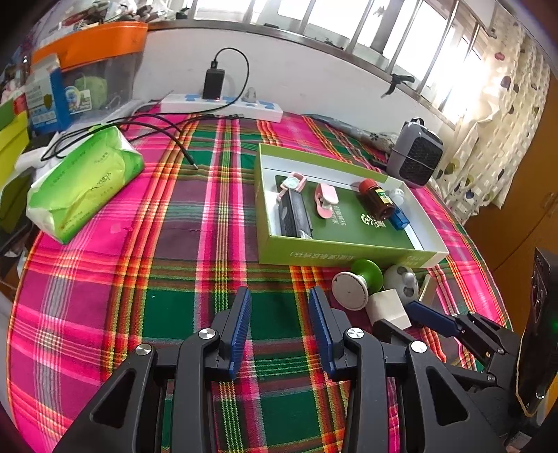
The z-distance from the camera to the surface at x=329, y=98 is 0.486 m.
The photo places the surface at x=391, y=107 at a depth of 0.505 m.
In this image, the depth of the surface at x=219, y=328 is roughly 0.083 m.
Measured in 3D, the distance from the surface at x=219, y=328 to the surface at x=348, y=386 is 0.111 m.
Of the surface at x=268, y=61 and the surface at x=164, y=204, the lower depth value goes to the surface at x=164, y=204.
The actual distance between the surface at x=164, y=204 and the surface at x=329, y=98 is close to 0.521 m.
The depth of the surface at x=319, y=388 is 0.119 m.
